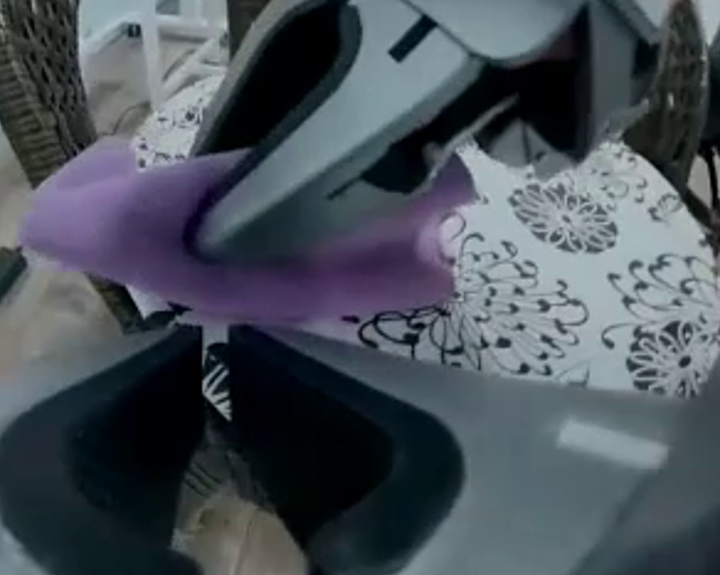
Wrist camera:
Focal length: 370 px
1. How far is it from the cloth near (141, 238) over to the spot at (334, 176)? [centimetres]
The straight-line distance between the cloth near (141, 238) and the spot at (334, 176) is 6.8 centimetres.
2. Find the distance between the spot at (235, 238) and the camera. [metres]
The estimated depth of the spot at (235, 238) from the camera is 0.119 metres.
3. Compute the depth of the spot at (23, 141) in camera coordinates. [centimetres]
Seen from the camera, the spot at (23, 141) lies at a depth of 9.6 centimetres.
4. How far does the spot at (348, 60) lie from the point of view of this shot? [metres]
Looking through the camera, the spot at (348, 60) is about 0.102 metres away.
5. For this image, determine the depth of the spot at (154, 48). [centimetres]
The spot at (154, 48) appears at a camera distance of 58.1 centimetres.
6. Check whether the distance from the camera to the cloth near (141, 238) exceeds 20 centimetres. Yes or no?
No
